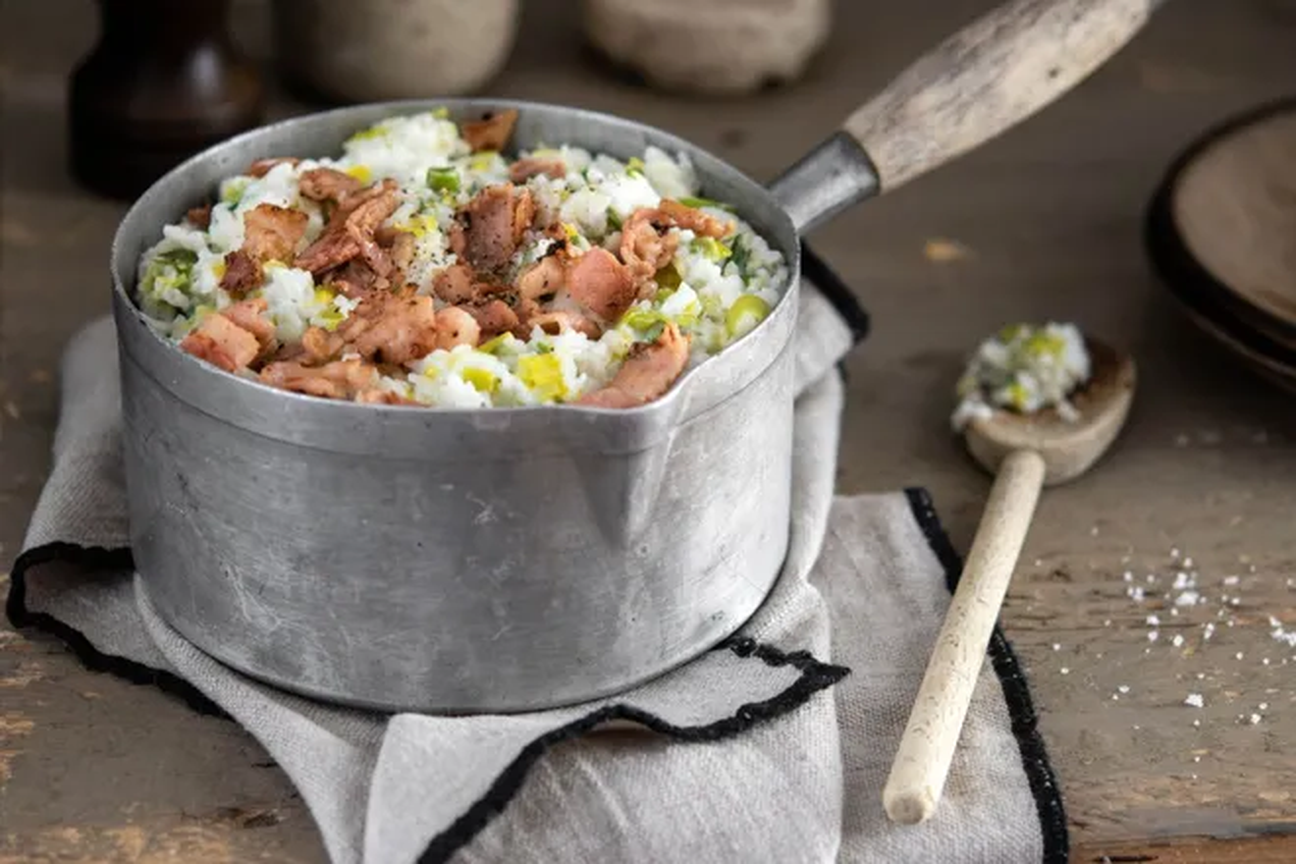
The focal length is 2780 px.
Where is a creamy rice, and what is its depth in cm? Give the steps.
Location: (427, 213)
Opposite edges: (150, 248), (786, 271)
Span in the image = √((786 - 150)² + (271 - 248)²) = 636 px
Real span ≈ 16.8 cm
Depth = focal length × real span / span in the image = 2780 × 16.8 / 636 = 73.4 cm
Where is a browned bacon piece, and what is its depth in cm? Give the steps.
Location: (645, 374)
Opposite edges: (599, 407), (688, 340)
Span in the image = √((688 - 599)² + (407 - 340)²) = 111 px
Real span ≈ 2.7 cm
Depth = focal length × real span / span in the image = 2780 × 2.7 / 111 = 67.6 cm
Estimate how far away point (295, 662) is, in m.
0.699
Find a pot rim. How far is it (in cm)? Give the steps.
Location: (399, 411)
Opposite edges: (110, 270), (794, 293)
Span in the image = √((794 - 110)² + (293 - 270)²) = 684 px
Real span ≈ 17.0 cm
Depth = focal length × real span / span in the image = 2780 × 17.0 / 684 = 69.1 cm
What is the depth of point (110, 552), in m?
0.756
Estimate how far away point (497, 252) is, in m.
0.742
